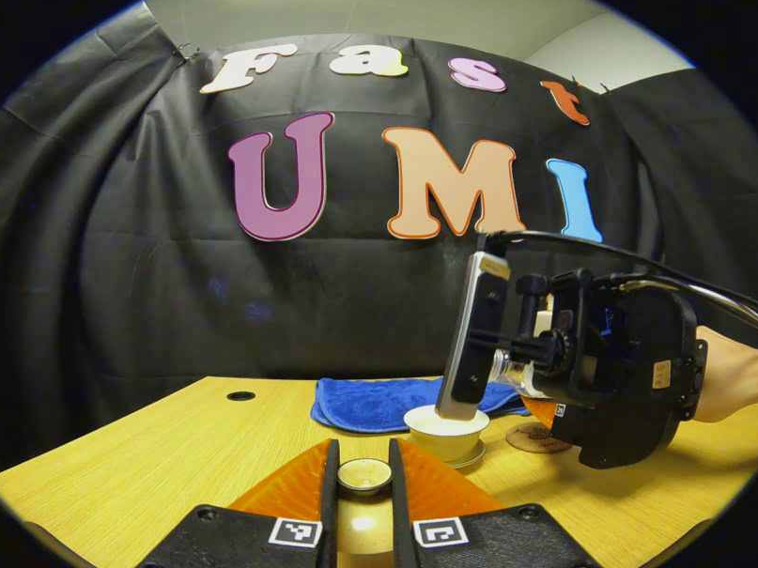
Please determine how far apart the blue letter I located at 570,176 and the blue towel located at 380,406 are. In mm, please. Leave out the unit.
791
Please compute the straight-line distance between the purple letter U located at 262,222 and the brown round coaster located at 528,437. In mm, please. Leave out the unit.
619
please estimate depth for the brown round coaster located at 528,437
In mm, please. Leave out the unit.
298
